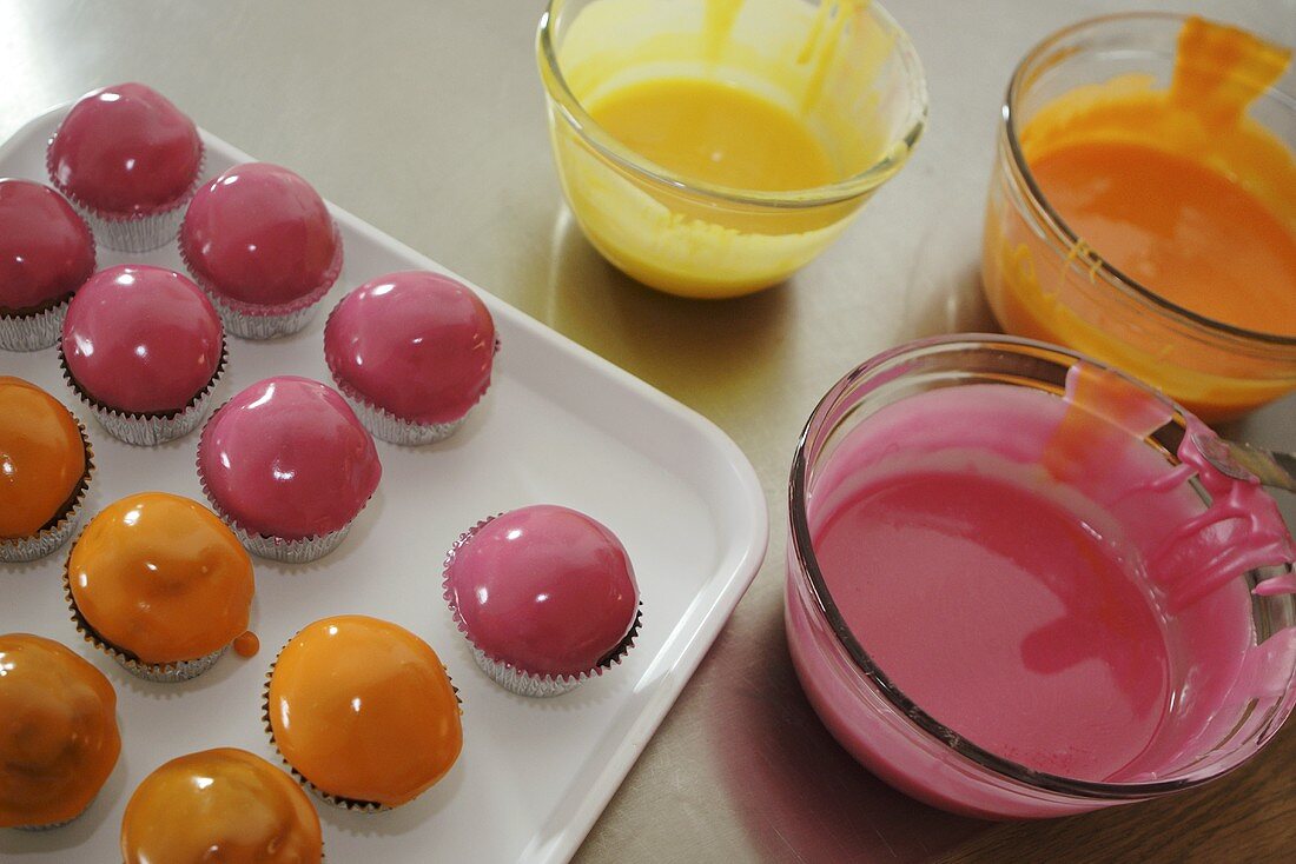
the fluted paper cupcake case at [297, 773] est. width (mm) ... 61
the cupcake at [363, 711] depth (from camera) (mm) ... 624
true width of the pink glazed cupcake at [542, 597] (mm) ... 71
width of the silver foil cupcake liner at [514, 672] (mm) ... 61
